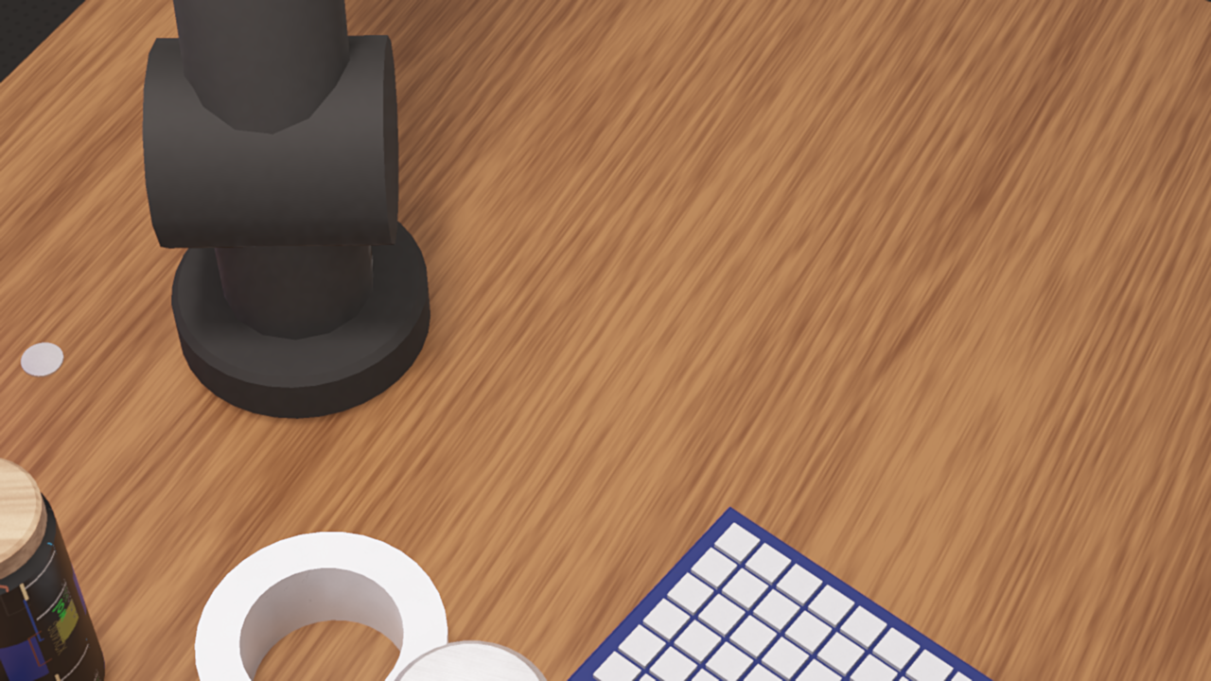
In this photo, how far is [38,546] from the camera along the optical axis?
89.7 centimetres

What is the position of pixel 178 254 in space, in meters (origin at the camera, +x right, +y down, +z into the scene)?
(-0.239, -0.048, 1.178)

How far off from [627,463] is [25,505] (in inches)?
12.81

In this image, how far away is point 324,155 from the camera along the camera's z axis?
38.97 inches

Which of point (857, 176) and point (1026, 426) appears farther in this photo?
point (857, 176)

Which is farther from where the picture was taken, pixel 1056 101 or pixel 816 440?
pixel 1056 101

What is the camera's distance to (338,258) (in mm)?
1064

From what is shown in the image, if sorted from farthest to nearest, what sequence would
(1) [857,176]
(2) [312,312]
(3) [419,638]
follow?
(1) [857,176], (2) [312,312], (3) [419,638]

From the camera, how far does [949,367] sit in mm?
1134

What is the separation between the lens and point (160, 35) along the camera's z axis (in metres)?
1.288

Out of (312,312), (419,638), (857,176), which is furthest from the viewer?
(857,176)

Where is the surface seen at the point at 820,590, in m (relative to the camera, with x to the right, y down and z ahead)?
(0.105, 0.122, 1.030)

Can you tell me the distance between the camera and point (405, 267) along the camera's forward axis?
3.702ft

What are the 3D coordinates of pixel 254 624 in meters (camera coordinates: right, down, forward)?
(-0.165, 0.134, 0.994)

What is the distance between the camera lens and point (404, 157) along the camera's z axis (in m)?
1.226

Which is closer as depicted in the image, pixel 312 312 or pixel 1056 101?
pixel 312 312

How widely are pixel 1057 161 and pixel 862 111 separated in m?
0.118

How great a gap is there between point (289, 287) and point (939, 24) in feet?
1.537

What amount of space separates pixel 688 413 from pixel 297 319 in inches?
8.28

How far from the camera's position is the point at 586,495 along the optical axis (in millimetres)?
1080

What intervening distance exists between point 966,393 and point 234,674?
1.366 feet

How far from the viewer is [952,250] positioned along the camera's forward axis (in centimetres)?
118.7

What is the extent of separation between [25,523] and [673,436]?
35.4cm
